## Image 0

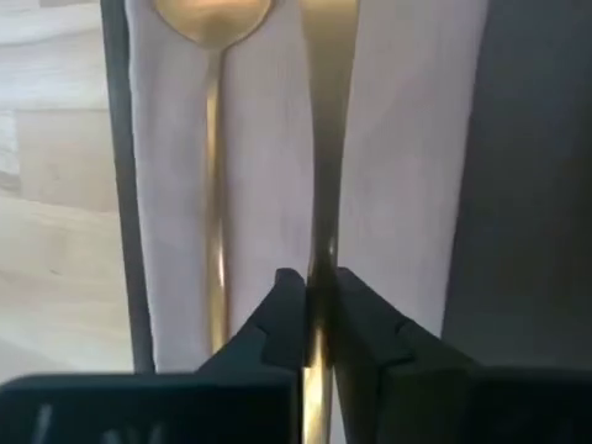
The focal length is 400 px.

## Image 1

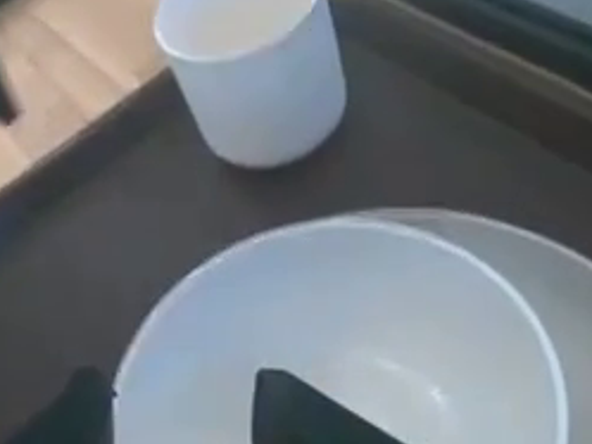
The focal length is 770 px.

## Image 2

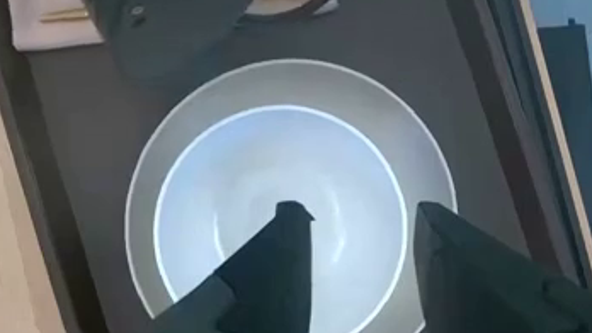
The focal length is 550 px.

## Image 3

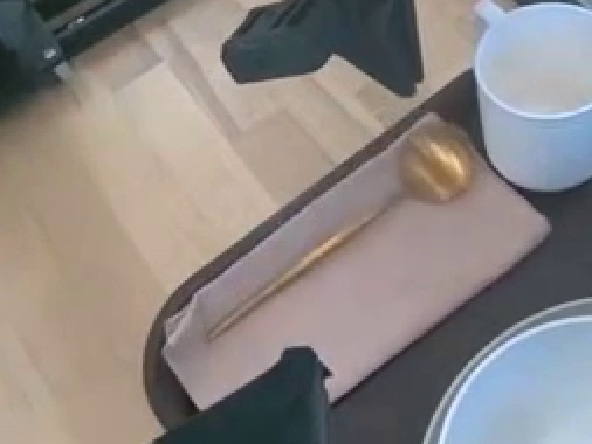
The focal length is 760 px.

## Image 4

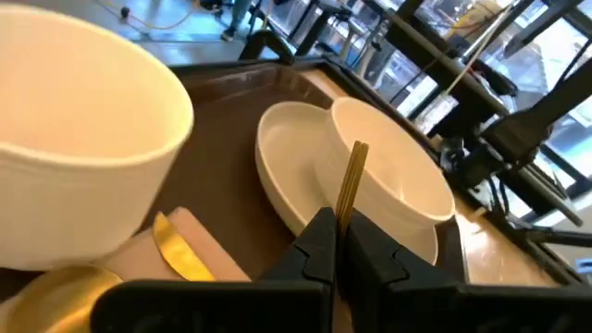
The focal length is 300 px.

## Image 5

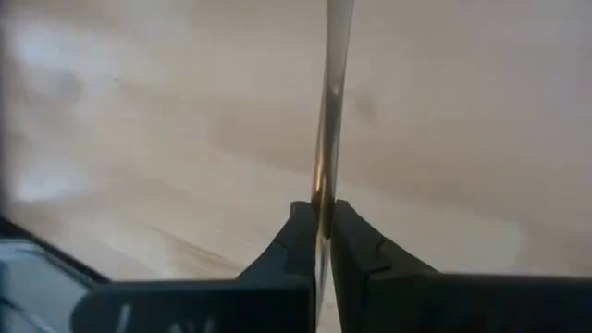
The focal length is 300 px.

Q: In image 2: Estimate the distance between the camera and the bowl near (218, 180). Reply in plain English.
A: Roughly 36.6 cm.
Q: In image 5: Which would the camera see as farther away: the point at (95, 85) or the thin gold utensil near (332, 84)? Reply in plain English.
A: The point at (95, 85) is the farther one.
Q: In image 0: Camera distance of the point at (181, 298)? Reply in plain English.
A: The camera is 17.2 cm from the point at (181, 298).
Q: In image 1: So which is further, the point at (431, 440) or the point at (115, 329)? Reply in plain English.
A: The point at (115, 329), I'd say.
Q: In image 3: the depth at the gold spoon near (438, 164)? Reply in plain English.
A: 49.5 cm.
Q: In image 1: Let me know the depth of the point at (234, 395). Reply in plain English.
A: Roughly 30.9 cm from the viewpoint.
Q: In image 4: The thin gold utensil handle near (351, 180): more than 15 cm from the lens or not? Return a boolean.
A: false
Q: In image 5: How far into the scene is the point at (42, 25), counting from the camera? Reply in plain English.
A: It's roughly 38.5 cm from the lens.
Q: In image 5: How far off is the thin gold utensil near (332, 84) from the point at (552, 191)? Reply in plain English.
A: Roughly 13.5 cm.
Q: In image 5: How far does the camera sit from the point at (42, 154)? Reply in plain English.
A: Its depth is about 42.1 cm.
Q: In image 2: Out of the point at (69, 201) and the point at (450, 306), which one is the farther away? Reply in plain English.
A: It's the point at (69, 201).
